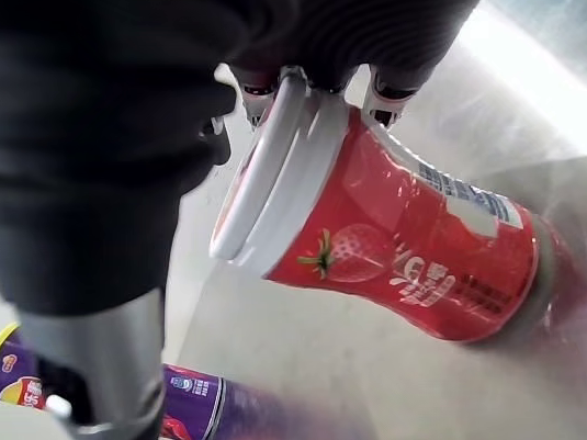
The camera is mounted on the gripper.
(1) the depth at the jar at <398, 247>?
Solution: Maybe 4.5 inches.
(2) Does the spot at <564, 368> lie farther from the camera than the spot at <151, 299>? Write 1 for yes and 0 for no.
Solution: 1
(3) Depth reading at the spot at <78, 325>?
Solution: 2.4 inches, roughly.
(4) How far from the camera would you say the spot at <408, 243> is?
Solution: 4.6 inches, roughly.
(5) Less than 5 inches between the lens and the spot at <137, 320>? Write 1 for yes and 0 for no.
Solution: 1
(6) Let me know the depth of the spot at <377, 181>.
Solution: 4.4 inches or so.
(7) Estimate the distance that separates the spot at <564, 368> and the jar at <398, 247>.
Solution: They're about 3.5 inches apart.
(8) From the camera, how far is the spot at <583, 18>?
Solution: About 6.9 inches.
